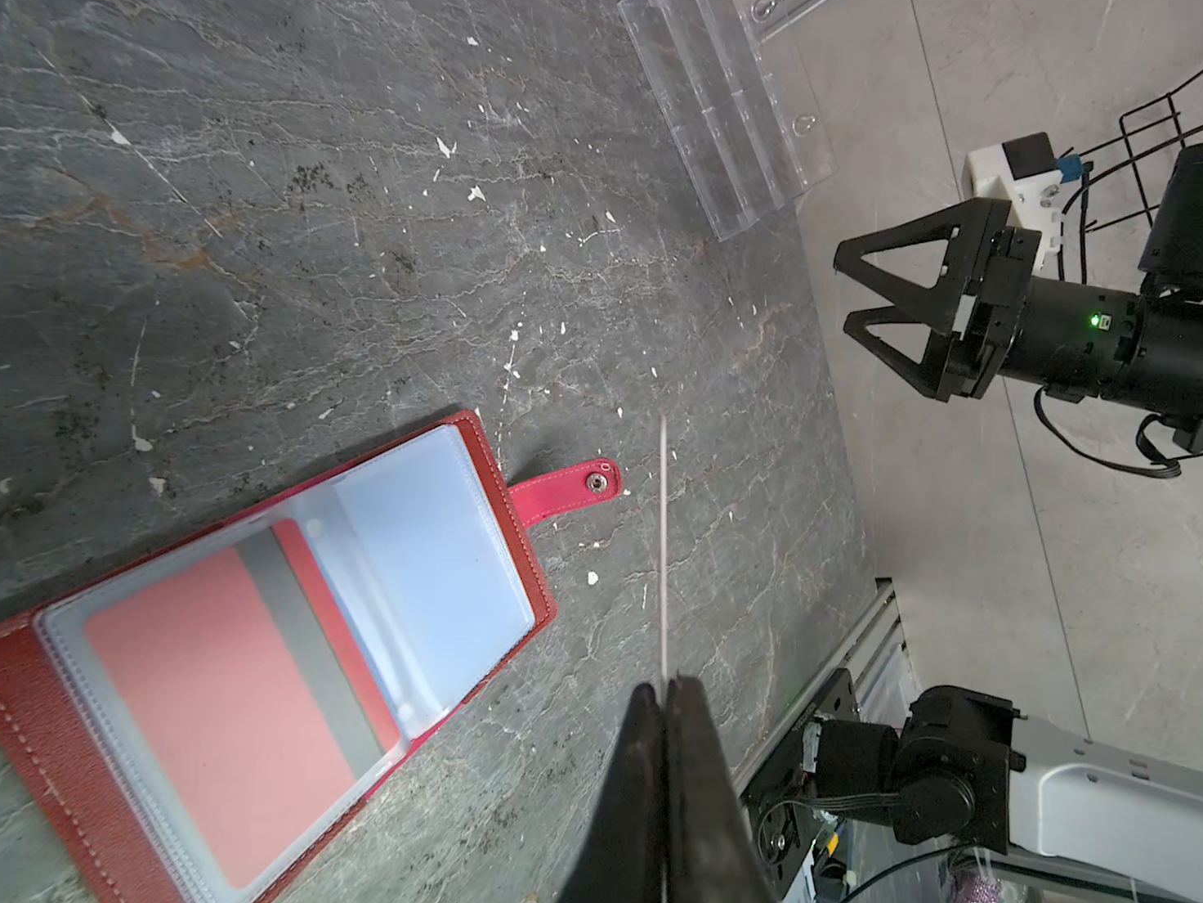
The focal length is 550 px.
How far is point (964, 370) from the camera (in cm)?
32.9
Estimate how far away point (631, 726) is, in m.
0.080
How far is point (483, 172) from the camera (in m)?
0.297
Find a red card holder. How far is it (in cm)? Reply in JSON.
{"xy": [199, 710], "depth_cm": 16.0}
